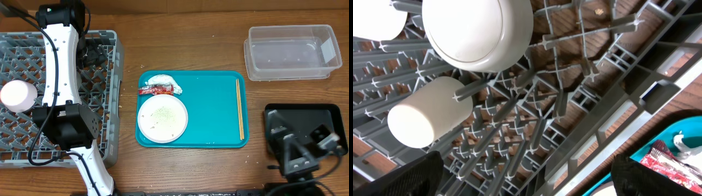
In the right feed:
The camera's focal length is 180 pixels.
<question>Relative to my fingertips, how far to the side is the white cup at (426, 111)?
[a] left by 11.3 cm [b] right by 11.3 cm</question>
<answer>a</answer>
<question>To center the gripper on the white bowl at (479, 33), go left or right?
[a] left [b] right</question>
<answer>a</answer>
<question>To line the tool tip up with the wrapper at (666, 164), do you move up or down in the image?
[a] up [b] down</question>
<answer>b</answer>
<question>Moving forward 6 cm along where it's aimed, does the hand stay short of the wrapper at (666, 164)?
[a] Yes [b] No</question>
<answer>a</answer>
